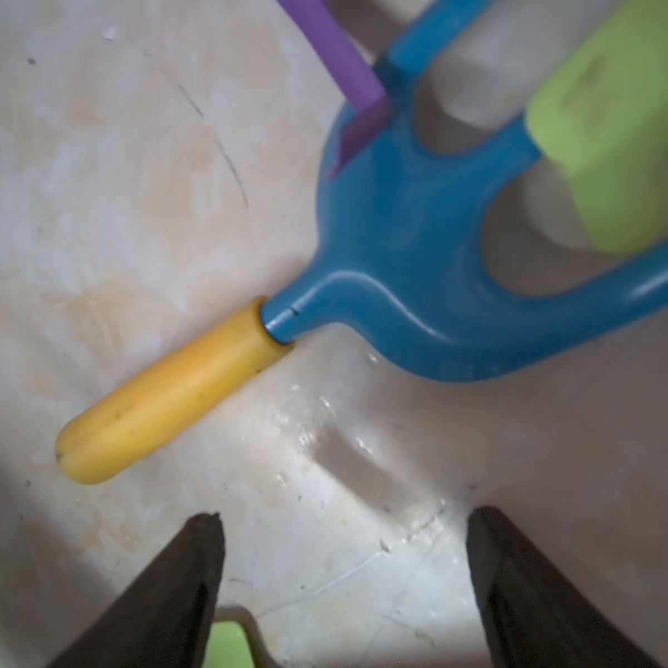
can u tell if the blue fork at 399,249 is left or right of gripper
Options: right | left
right

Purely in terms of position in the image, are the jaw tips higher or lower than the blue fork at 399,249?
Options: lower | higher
lower

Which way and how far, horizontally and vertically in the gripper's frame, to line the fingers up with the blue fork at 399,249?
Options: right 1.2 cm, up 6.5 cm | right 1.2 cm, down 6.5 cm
right 1.2 cm, up 6.5 cm

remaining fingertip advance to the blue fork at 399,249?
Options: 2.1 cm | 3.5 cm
2.1 cm

